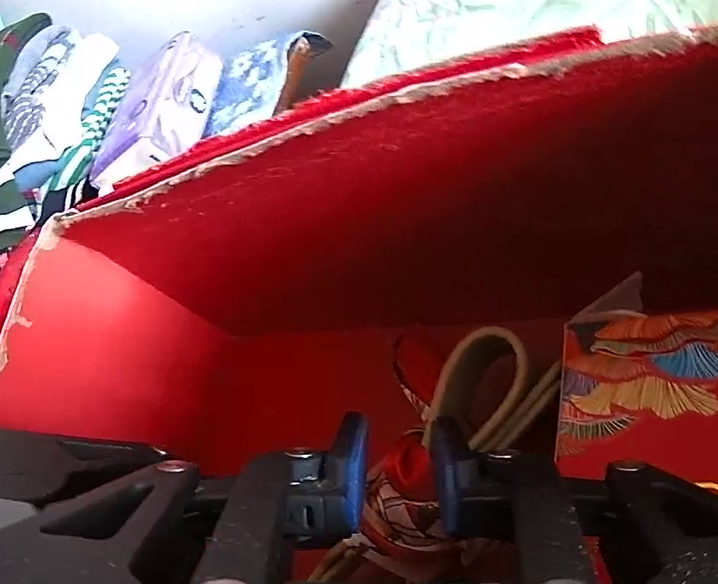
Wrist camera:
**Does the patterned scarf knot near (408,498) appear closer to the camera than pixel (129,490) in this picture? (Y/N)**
N

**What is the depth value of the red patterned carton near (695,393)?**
14.2 cm

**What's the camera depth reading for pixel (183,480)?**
8.9 cm

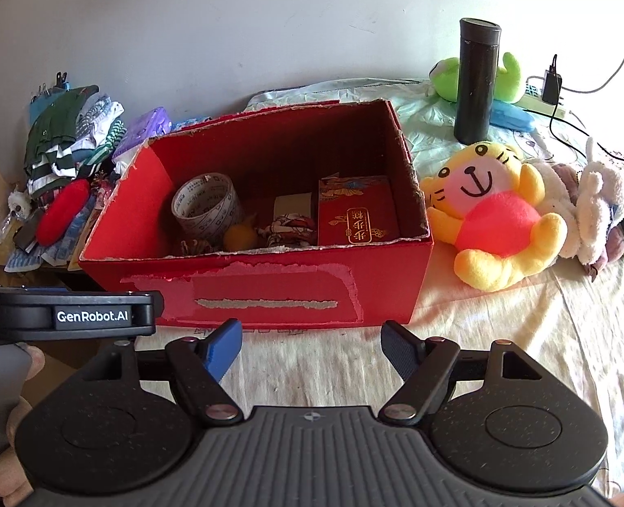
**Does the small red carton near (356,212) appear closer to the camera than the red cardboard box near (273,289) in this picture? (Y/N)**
N

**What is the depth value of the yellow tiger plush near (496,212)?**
25.7 cm

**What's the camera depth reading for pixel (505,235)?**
24.6 cm

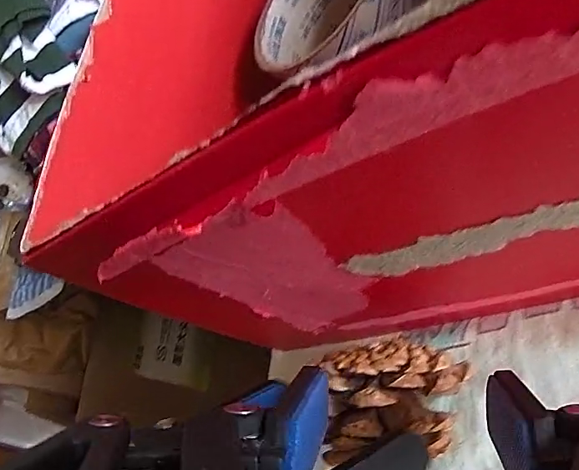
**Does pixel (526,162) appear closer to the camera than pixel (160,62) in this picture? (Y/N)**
Y

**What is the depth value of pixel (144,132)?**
26.0 cm

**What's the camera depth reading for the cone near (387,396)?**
17.5 cm

